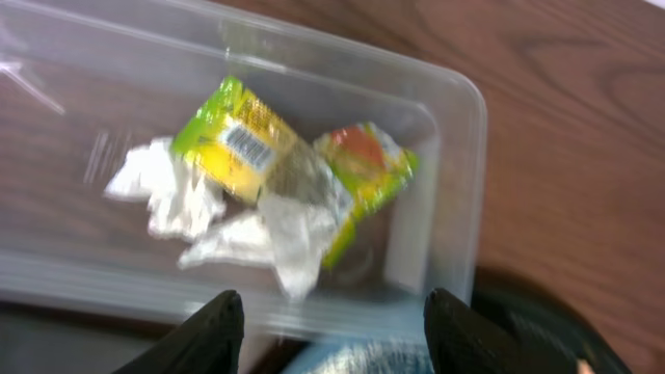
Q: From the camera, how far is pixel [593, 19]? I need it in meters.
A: 0.322 meters.
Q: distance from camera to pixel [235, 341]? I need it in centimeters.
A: 8.9 centimeters.
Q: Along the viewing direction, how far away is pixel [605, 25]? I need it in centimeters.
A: 32.4 centimeters.
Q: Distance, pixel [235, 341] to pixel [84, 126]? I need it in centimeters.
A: 21.4 centimeters.
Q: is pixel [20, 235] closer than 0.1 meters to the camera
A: No.
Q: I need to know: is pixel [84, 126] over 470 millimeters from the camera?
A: No.
